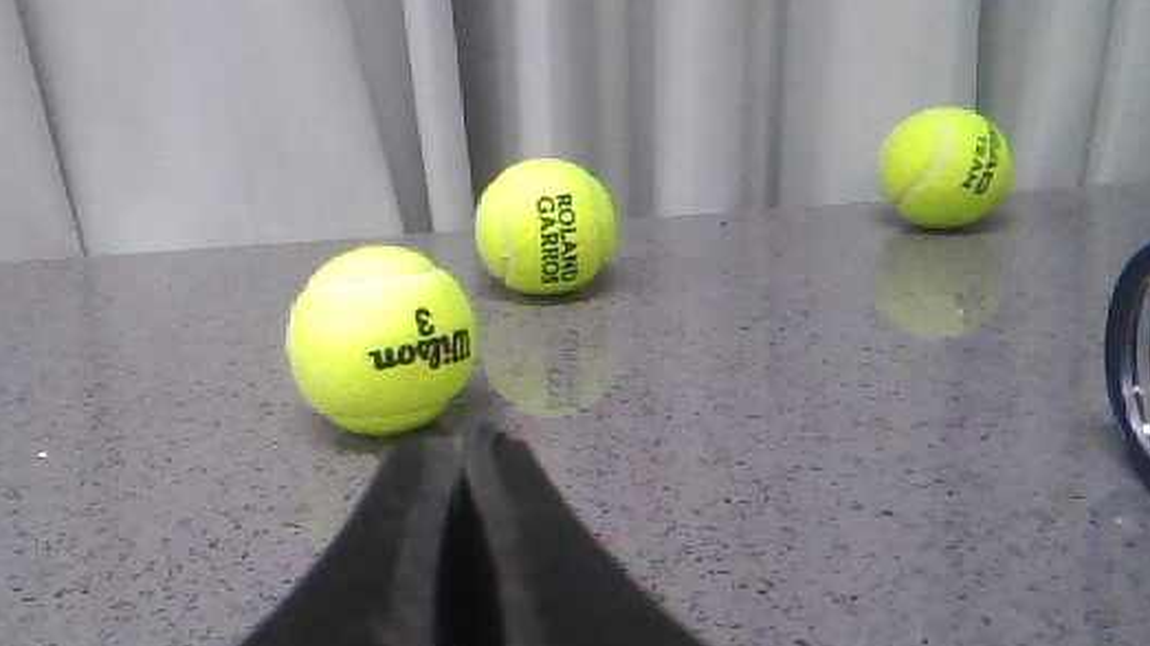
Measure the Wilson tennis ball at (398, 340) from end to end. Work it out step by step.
True span ~ 6.6 cm
Edges: (286, 340), (476, 340)
Apparent span = 476 - 286 = 190 px
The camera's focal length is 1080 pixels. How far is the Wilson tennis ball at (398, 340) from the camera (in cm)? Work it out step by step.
Distance from the camera = focal length * true span / apparent span = 1080 * 6.6 / 190 = 37.5 cm
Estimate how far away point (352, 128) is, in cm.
65.1
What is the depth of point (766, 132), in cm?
67.2
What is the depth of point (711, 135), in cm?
65.0
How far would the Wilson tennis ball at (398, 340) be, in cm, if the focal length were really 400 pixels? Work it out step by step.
Distance from the camera = focal length * true span / apparent span = 400 * 6.6 / 190 = 13.9 cm
